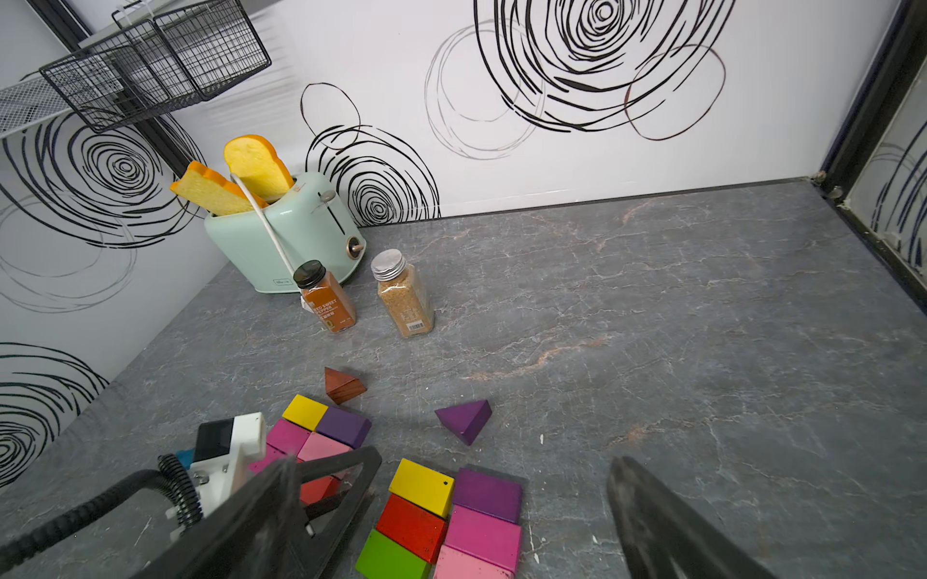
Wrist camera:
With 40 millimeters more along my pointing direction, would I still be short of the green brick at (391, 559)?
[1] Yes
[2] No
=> 1
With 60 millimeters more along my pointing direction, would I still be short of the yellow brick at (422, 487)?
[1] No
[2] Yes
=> 2
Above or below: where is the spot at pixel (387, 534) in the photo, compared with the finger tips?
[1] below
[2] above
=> 1
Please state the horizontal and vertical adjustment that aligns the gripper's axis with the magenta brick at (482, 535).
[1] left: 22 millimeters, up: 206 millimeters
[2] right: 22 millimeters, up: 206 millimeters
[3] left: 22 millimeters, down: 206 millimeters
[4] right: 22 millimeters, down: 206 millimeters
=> 4
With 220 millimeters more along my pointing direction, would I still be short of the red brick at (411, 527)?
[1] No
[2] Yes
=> 1
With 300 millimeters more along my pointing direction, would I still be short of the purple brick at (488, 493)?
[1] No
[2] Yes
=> 1
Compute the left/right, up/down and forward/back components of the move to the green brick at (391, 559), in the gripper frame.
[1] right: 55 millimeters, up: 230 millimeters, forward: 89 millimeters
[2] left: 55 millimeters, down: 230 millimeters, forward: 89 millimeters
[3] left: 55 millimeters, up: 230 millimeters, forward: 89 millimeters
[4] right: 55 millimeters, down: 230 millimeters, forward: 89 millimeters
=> 2
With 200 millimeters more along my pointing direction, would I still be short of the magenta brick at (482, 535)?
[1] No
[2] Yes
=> 1
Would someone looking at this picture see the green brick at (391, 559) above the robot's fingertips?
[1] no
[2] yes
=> 1
